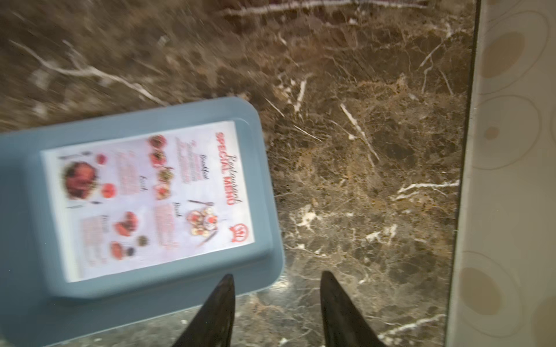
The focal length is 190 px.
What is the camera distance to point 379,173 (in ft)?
0.837

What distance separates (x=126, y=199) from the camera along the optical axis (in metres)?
0.221

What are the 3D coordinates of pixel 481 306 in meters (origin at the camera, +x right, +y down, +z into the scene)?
(0.291, 0.179, 0.276)

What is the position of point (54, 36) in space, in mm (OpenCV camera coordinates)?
(-248, -141, 216)

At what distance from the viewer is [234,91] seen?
236 millimetres

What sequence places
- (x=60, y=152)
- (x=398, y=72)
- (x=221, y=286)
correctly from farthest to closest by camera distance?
(x=398, y=72) → (x=60, y=152) → (x=221, y=286)

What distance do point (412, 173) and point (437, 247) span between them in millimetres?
100

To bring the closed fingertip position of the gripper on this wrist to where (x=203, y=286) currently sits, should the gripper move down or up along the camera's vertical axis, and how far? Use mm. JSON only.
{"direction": "down", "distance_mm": 70}

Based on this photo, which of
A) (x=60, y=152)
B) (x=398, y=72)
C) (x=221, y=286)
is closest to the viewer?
(x=221, y=286)

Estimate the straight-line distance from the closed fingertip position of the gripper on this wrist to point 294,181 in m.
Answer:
0.155

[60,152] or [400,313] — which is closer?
[60,152]

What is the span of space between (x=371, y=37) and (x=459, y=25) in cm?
13.1

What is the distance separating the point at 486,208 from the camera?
0.280m

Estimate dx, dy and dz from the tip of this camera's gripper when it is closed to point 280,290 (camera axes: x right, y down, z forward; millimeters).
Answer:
(3, 87, 147)

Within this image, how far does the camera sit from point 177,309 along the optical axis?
197 mm

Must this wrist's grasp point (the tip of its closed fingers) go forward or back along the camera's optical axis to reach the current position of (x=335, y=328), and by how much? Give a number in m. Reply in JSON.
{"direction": "back", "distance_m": 0.022}

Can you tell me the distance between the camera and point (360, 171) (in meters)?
0.252

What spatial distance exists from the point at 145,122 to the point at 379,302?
0.357 m

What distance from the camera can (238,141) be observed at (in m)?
0.234

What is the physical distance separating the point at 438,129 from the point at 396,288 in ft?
0.680

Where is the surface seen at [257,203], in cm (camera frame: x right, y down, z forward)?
(-2.3, 3.6, 23.7)

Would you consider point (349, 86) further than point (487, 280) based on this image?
No

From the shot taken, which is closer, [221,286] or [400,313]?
[221,286]

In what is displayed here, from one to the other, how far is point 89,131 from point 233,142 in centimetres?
15.8

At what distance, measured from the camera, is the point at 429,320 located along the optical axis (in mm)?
263

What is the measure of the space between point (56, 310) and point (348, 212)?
0.350 metres

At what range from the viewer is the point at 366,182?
253mm
